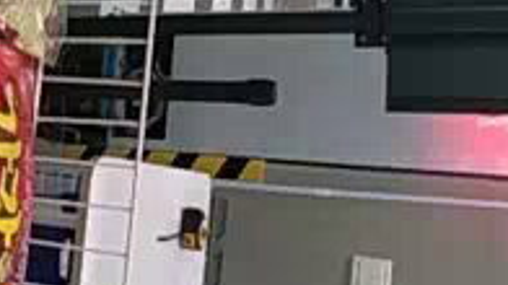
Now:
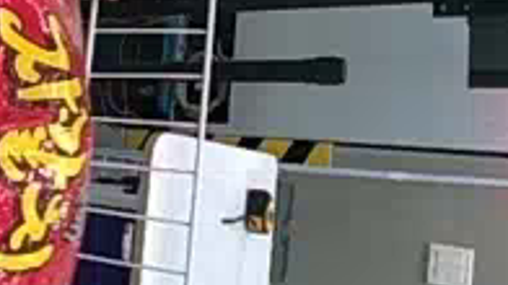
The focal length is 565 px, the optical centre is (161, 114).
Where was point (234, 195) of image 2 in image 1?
[169, 215]
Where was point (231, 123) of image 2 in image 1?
[168, 139]
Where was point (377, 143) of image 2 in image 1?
[305, 161]
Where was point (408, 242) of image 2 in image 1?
[331, 254]
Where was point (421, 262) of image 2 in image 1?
[344, 274]
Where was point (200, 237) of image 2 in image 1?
[136, 260]
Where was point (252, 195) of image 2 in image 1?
[187, 214]
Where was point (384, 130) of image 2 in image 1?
[312, 148]
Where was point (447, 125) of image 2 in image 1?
[368, 144]
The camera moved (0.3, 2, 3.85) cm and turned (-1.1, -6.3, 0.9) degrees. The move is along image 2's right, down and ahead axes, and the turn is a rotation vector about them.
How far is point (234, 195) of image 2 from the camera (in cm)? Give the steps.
Match in image 1: (169, 215)
Lens distortion: small
Corrected for the turn = (169, 215) rotated by (1.1, 6.3, -0.9) degrees = (233, 204)
Shift in y = 204 - 195 = 9 px, too small to triangulate
Estimated depth: about 99.5 cm
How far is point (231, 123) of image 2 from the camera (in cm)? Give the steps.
Match in image 1: (168, 139)
Lens distortion: small
Corrected for the turn = (168, 139) rotated by (1.1, 6.3, -0.9) degrees = (231, 128)
Shift in y = 128 - 123 = 5 px, too small to triangulate
Estimated depth: about 203.8 cm
